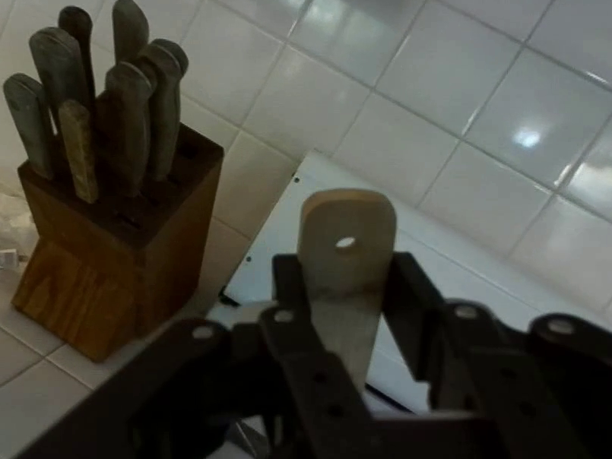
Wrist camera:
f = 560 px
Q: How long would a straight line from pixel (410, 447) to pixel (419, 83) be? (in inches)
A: about 22.3 in
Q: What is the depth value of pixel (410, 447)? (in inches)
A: about 3.6 in
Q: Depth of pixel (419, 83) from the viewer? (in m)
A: about 0.614 m
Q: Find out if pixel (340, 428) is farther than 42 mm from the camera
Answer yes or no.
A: yes
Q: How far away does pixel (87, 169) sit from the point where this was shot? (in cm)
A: about 35.1 cm
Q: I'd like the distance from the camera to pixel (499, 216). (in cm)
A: about 63.2 cm
